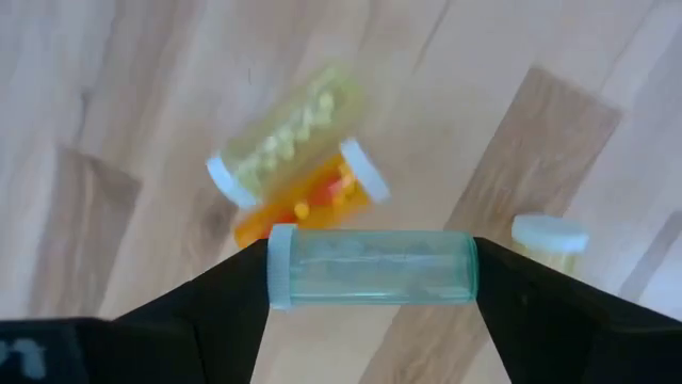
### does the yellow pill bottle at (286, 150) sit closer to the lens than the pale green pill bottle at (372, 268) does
no

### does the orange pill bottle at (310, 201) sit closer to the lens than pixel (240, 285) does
no

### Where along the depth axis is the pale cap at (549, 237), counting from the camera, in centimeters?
The range from the camera to the pale cap at (549, 237) is 13.2 cm.

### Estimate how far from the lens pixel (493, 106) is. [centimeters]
From the viewpoint of this photo, pixel (493, 106) is 14.6 cm away.

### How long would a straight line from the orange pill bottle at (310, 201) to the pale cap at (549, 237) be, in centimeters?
As the crow flies, the orange pill bottle at (310, 201) to the pale cap at (549, 237) is 9.6 cm.

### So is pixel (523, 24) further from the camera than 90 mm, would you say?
yes

